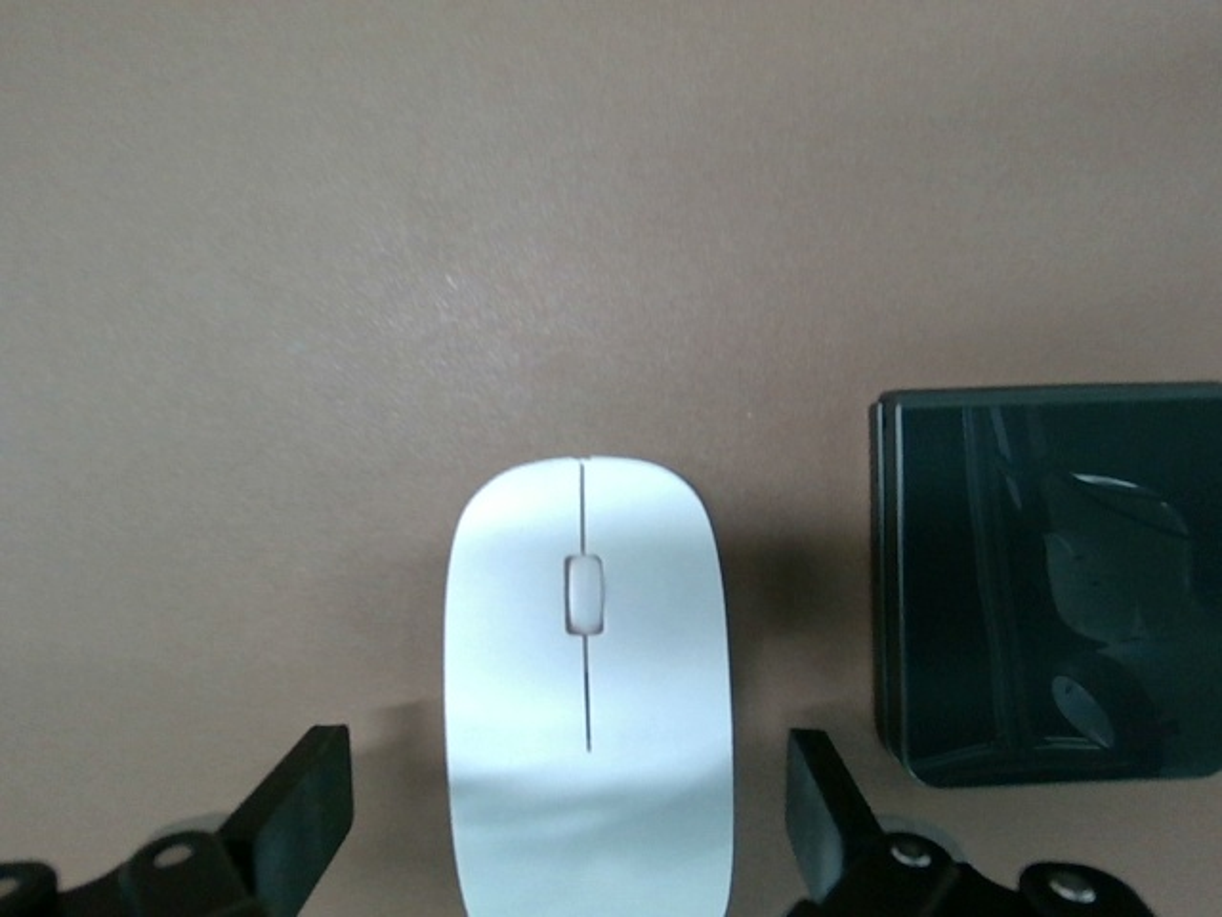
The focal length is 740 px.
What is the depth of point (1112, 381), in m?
0.164
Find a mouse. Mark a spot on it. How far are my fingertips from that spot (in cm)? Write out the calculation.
Where the fingertips would meet: at (570, 746), depth ≈ 16.4 cm
Mouse: at (587, 644), depth ≈ 15.3 cm
Ahead = object depth − fingertip depth = 15.3 − 16.4 = -1.1 cm
Right of the fingertips ≈ 0.4 cm
Down from the fingertips ≈ -2.6 cm
Distance = √(ahead² + right² + down²) = √((-1.1)² + 0.4² + (-2.6)²) = 2.9 cm
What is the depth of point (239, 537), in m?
0.168
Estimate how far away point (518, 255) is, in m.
0.164
